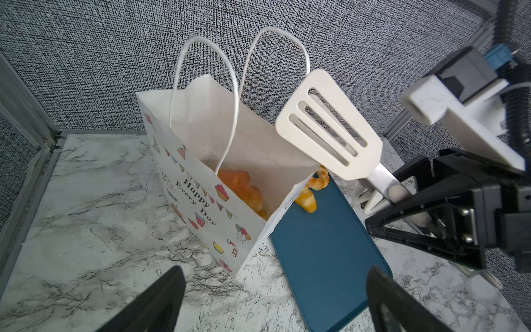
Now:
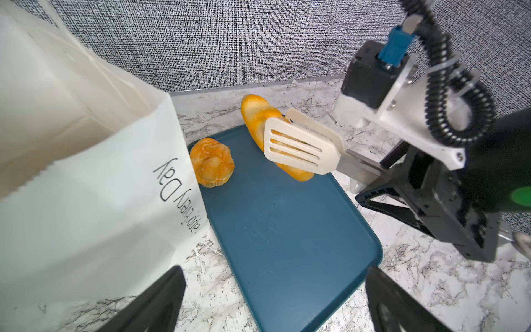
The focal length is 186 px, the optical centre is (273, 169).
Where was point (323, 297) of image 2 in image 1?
[348, 304]
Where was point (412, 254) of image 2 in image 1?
[415, 284]
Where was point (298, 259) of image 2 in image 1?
[329, 272]
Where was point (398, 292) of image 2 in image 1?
on the gripper
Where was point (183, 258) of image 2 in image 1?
[251, 255]
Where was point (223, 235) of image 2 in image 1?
[276, 244]
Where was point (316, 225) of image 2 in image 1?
[343, 249]
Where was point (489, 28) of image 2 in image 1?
hidden
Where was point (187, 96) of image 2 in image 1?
hidden
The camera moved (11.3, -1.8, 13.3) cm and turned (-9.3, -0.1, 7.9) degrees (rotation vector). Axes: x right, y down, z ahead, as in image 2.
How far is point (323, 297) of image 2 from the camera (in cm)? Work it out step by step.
Match in image 1: (348, 304)
Lens distortion: small, but non-square pixels can throw off triangulation
Depth by eye ~ 31.1 cm
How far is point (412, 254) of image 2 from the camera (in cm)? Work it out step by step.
Match in image 1: (415, 284)
Lens distortion: small, but non-square pixels can throw off triangulation
Depth by eye ~ 38.5 cm
